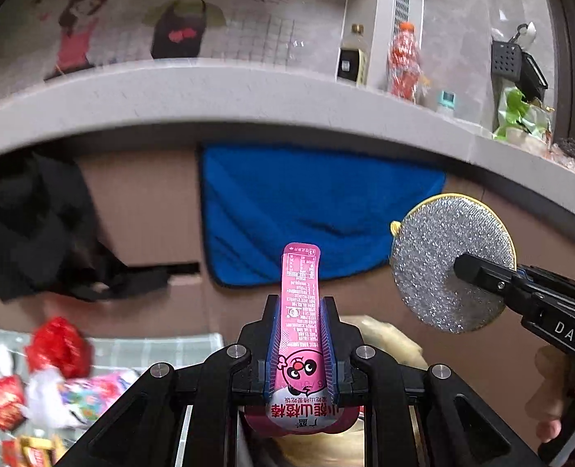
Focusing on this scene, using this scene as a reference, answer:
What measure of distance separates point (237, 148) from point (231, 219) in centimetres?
7.2

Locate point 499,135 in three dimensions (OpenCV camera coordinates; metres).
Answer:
(0.575, -0.274, 0.468)

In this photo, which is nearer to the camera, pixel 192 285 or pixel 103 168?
pixel 103 168

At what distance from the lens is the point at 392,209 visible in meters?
0.331

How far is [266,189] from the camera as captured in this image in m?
0.258

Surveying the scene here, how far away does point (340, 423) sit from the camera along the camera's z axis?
8.1 centimetres

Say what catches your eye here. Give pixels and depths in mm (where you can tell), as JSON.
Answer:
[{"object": "black cloth", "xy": [32, 222]}, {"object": "pink snack wrapper", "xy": [301, 284], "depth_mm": 125}]

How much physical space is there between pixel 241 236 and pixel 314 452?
25.8 cm

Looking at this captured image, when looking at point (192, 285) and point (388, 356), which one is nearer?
point (388, 356)

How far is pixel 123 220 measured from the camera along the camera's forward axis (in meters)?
0.229

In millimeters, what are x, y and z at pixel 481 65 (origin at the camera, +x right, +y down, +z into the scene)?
(515, -462, 410)

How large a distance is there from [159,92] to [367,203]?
26.5 centimetres

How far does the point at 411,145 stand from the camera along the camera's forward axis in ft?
0.908

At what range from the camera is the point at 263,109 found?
0.207 m

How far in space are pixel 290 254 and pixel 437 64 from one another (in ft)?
2.678

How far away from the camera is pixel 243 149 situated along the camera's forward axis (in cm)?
23.5

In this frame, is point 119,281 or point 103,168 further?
point 119,281

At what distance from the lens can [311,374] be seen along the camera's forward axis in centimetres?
9.3
